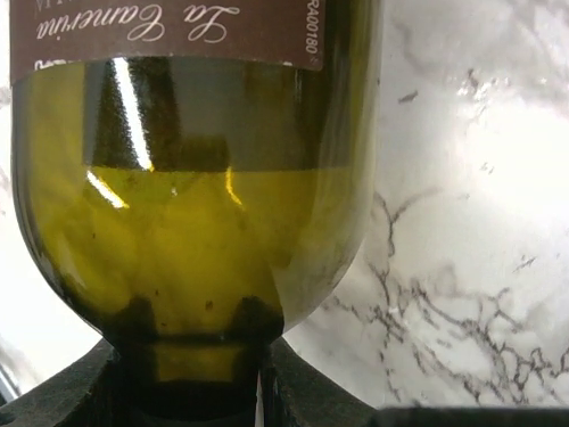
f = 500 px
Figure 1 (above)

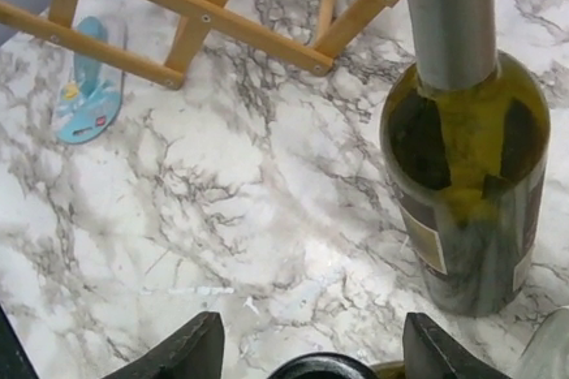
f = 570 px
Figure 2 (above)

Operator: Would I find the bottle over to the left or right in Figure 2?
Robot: right
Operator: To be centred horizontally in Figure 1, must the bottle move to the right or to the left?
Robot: right
